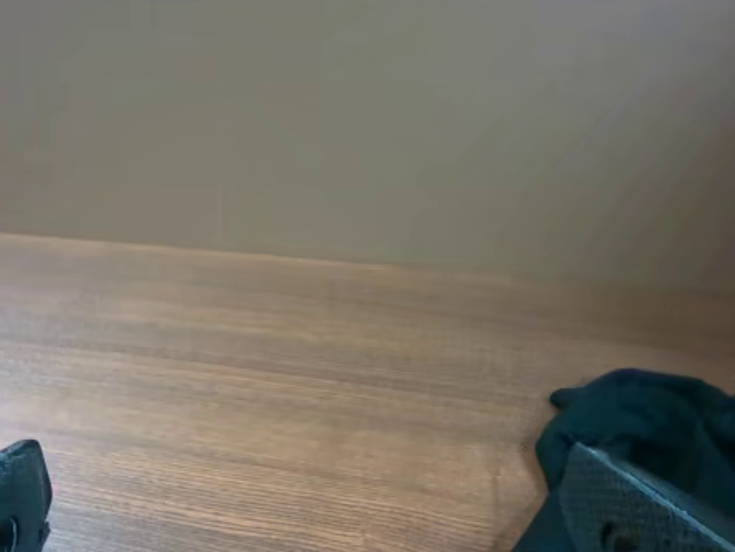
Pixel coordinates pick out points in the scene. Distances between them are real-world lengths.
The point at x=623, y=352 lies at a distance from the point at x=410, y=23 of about 36.0 cm.
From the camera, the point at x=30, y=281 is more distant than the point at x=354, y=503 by 22.2 cm.
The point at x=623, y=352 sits 49.0 cm from the camera.
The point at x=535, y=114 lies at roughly 54.8 cm from the camera.
